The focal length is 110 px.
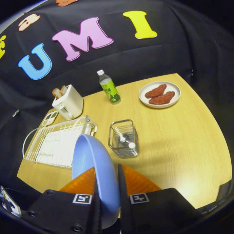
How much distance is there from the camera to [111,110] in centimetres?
53.9

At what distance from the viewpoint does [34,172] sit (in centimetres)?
41.9

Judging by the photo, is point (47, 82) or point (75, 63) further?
point (47, 82)

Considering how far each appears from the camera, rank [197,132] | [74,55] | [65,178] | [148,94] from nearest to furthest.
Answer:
[197,132] → [65,178] → [148,94] → [74,55]

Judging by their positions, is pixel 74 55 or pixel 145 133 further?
pixel 74 55

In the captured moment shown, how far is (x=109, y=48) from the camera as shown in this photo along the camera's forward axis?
0.566 metres

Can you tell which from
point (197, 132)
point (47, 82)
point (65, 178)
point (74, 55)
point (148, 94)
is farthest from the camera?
point (47, 82)

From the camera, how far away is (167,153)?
291 millimetres

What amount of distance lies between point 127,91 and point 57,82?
537 millimetres

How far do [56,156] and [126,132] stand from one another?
0.362m

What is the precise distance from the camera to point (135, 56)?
2.017 ft

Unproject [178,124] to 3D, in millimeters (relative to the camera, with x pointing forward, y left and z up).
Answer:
(344, -216, -28)

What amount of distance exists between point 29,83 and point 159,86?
0.960 m

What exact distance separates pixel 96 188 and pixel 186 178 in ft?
0.870

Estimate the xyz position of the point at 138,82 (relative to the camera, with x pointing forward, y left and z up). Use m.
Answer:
(0.652, -0.135, 0.242)

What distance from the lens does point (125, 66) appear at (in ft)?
2.191

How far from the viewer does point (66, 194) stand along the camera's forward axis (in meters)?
0.058

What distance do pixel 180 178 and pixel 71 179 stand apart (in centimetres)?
36.7

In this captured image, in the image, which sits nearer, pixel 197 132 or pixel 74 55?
pixel 197 132

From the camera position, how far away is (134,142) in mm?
297

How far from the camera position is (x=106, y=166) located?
102mm

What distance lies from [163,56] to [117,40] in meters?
0.330

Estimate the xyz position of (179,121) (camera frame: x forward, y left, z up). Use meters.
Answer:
(0.354, -0.223, -0.015)
